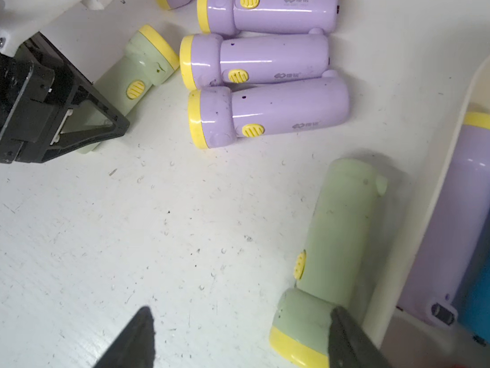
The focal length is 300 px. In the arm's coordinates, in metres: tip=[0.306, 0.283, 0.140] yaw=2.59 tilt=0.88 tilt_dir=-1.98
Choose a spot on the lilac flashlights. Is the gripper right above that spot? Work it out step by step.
Lilac flashlights: at (261, 60)
Where the gripper would land: (275, 303)
Error right in the image ≈ -0.002 m
Error up in the image ≈ 0.167 m
Image right, in the arm's axes = (cos(yaw), sin(yaw)) = (cos(2.59), sin(2.59)) = (-0.852, 0.524)
Image up, in the arm's axes = (-sin(yaw), cos(yaw)) = (-0.524, -0.852)
Move = error right × image right + error up × image up = -0.002 × (-0.852, 0.524) + 0.167 × (-0.524, -0.852) = (-0.086, -0.143) m
Goal = tip + move = (0.306, 0.283) + (-0.086, -0.143) = (0.220, 0.140) m
Distance to move = √((-0.086)² + (-0.143)²) = 0.167 m
Lined up (within 0.02 m)? 0.167 ≥ 0.02, so no
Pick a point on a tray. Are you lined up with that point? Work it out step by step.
Tray: at (430, 199)
Where the gripper would land: (275, 303)
Error right in the image ≈ 0.084 m
Error up in the image ≈ 0.047 m
Image right, in the arm's axes = (cos(yaw), sin(yaw)) = (cos(2.59), sin(2.59)) = (-0.852, 0.524)
Image up, in the arm's axes = (-sin(yaw), cos(yaw)) = (-0.524, -0.852)
Move = error right × image right + error up × image up = 0.084 × (-0.852, 0.524) + 0.047 × (-0.524, -0.852) = (-0.096, 0.004) m
Goal = tip + move = (0.306, 0.283) + (-0.096, 0.004) = (0.210, 0.287) m
Distance to move = √((-0.096)² + 0.004²) = 0.096 m
Lined up (within 0.02 m)? 0.096 ≥ 0.02, so no
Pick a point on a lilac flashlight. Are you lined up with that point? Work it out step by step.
Lilac flashlight: at (465, 210)
Where the gripper would land: (275, 303)
Error right in the image ≈ 0.116 m
Error up in the image ≈ 0.049 m
Image right, in the arm's axes = (cos(yaw), sin(yaw)) = (cos(2.59), sin(2.59)) = (-0.852, 0.524)
Image up, in the arm's axes = (-sin(yaw), cos(yaw)) = (-0.524, -0.852)
Move = error right × image right + error up × image up = 0.116 × (-0.852, 0.524) + 0.049 × (-0.524, -0.852) = (-0.125, 0.019) m
Goal = tip + move = (0.306, 0.283) + (-0.125, 0.019) = (0.181, 0.302) m
Distance to move = √((-0.125)² + 0.019²) = 0.126 m
Lined up (within 0.02 m)? 0.126 ≥ 0.02, so no
